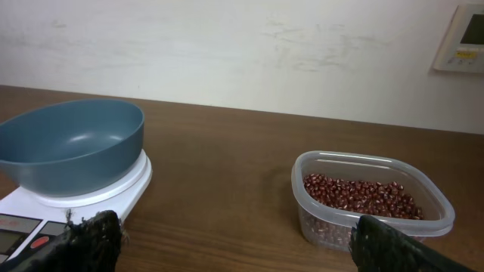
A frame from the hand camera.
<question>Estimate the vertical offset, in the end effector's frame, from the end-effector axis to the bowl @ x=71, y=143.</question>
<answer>down 9.0cm</answer>
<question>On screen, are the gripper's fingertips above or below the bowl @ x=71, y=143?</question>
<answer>below</answer>
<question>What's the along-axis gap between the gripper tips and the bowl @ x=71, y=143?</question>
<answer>25.3cm</answer>
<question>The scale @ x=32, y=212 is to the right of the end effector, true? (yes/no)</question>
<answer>no</answer>
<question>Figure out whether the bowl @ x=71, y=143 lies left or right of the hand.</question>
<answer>left</answer>
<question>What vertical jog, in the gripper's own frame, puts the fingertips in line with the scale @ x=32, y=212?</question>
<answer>down 12.6cm</answer>
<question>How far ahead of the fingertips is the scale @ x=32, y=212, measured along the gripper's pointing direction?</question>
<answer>14.5cm</answer>
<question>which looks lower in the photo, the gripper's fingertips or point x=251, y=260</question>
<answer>point x=251, y=260</answer>
